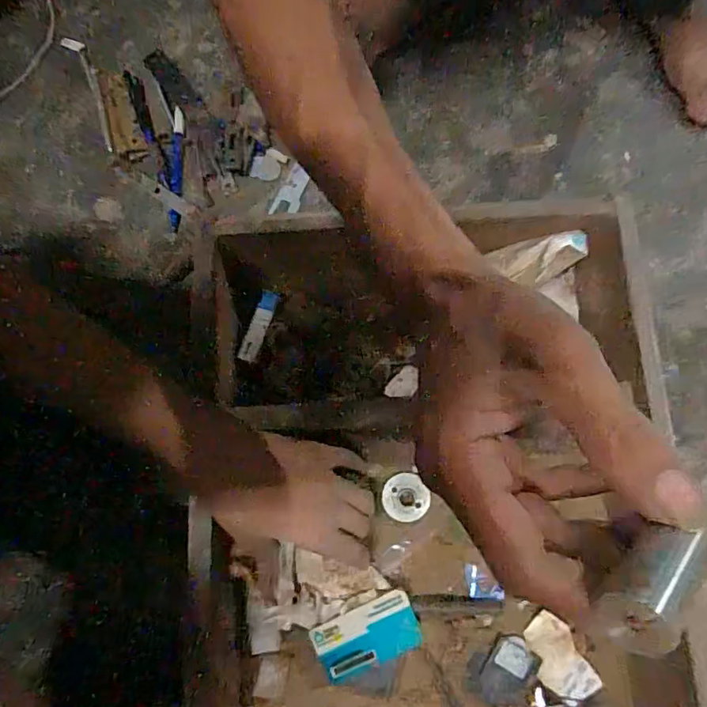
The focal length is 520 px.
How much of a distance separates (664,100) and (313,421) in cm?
49.5

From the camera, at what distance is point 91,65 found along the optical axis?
574 mm

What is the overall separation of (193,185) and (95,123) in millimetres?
134

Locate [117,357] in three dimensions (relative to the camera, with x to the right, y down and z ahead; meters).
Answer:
(-0.215, 0.004, 0.470)

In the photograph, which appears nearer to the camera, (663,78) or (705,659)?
(705,659)

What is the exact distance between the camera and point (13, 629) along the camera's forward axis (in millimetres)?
406

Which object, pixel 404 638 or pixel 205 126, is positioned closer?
pixel 404 638

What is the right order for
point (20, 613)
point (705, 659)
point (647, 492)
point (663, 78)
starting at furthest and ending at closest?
1. point (663, 78)
2. point (705, 659)
3. point (20, 613)
4. point (647, 492)

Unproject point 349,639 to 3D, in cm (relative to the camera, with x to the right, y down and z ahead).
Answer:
(-0.3, 23.6, 42.7)

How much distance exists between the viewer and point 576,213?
0.420 meters

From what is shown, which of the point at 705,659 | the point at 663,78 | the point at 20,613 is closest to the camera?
the point at 20,613

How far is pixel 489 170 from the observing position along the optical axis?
0.566 metres

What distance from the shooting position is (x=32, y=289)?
0.489 meters

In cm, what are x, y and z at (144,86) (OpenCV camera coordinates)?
(-23.1, -29.4, 56.9)

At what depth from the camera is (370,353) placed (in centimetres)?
49.1

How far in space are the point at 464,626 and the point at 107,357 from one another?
0.392 metres

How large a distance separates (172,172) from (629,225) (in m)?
0.482

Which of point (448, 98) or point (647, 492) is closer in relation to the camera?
point (647, 492)

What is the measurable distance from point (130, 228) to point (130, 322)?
112 mm

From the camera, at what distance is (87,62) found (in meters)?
0.574

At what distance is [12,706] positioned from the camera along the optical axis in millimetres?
395

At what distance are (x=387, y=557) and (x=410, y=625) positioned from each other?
0.056m

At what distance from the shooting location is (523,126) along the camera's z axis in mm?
551
